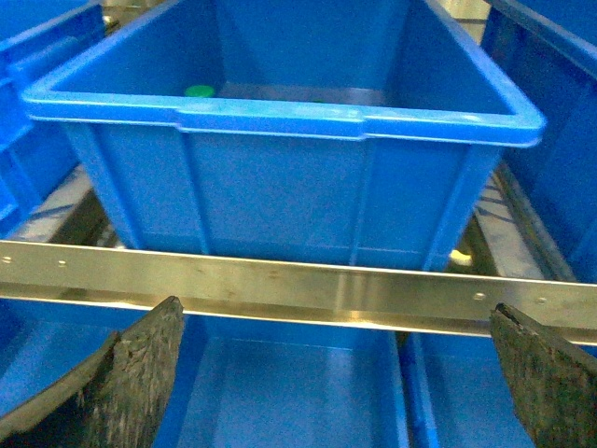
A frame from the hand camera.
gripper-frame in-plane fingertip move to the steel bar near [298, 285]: left by 1 cm and down by 13 cm
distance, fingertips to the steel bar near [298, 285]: 21 cm
